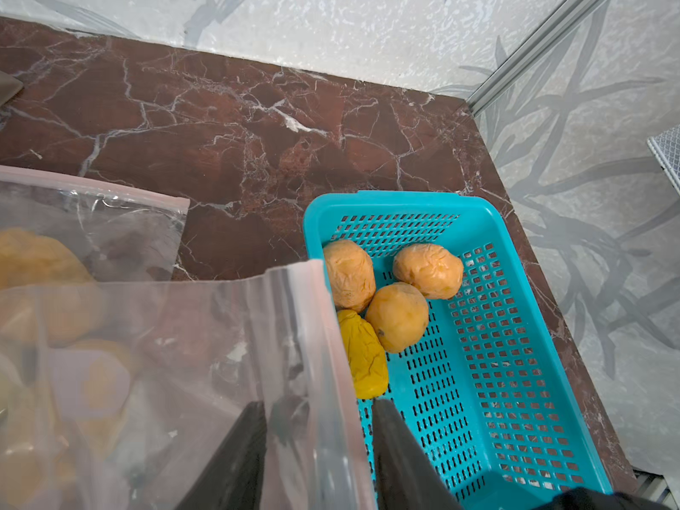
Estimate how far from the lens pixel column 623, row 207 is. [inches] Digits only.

20.5

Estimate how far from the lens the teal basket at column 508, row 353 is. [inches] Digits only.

13.6

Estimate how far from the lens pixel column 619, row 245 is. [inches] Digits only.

20.9

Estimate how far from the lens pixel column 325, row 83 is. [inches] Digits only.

18.2

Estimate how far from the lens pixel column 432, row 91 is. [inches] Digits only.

24.8

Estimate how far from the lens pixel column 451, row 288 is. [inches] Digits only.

14.2

